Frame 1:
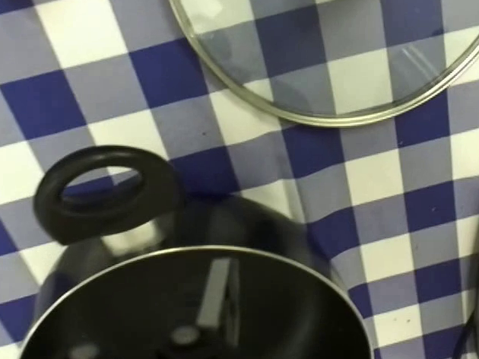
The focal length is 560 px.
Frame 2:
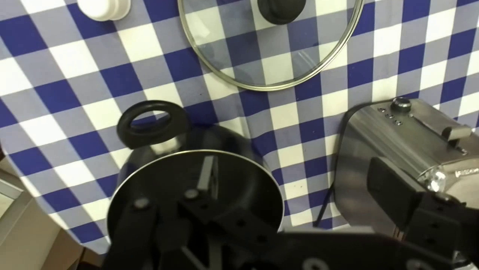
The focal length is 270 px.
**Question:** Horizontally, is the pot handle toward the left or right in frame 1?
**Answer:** left

